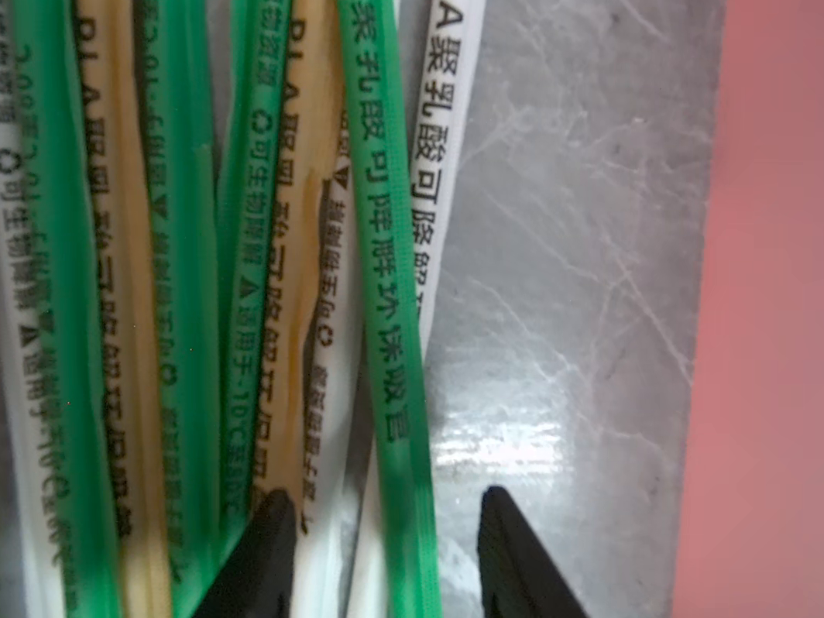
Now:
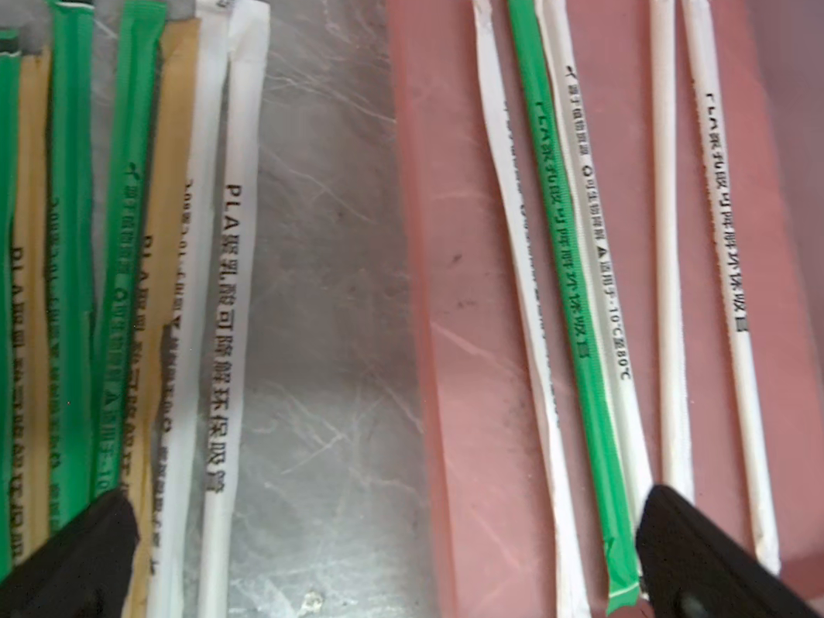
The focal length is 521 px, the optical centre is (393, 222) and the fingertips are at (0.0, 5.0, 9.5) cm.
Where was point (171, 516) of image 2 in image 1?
[329, 460]
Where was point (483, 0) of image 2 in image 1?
out of view
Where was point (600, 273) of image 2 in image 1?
out of view
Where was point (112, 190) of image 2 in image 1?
out of view
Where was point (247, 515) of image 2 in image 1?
[433, 465]
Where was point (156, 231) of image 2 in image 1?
[312, 13]
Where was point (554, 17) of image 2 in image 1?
out of view
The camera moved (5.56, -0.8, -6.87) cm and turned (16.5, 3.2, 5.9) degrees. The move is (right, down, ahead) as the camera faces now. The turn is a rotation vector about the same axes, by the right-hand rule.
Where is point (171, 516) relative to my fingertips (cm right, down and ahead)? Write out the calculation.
In image 1: (329, 460)
Lens distortion: small
Corrected for the turn = (329, 460) rotated by (-16.5, -3.2, -5.9) degrees = (322, 688)
Parallax in y = 688 - 516 = 172 px
Pixels from centre = 688 - 222 = 466 px
Depth = (focal length * move down - pixels from centre * move ahead) / parallax = (521 * (-0.8) - 466 * (-6.87)) / 172 = (-416.8 - (-3201.42)) / 172 = 2784.62 / 172 = 16.2 cm
Right of the camera ≈ -6.9 cm
Down from the camera ≈ 8.6 cm
Offset = (right, down, depth) - fingertips = (-6.9, 8.6, 16.2) - (0.0, 5.0, 9.5) = (-6.9, 3.6, 6.7) cm
Between the fingers? no
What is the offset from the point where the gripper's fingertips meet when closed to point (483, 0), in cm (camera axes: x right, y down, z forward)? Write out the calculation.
In image 1: out of view, so can't triangulate
Depth ≈ 20.1 cm
Right of the camera ≈ 3.5 cm
Down from the camera ≈ -8.0 cm
Offset = (right, down, depth) - fingertips = (3.5, -8.0, 20.1) - (0.0, 5.0, 9.5) = (3.5, -13.0, 10.6) cm
Between the fingers? no
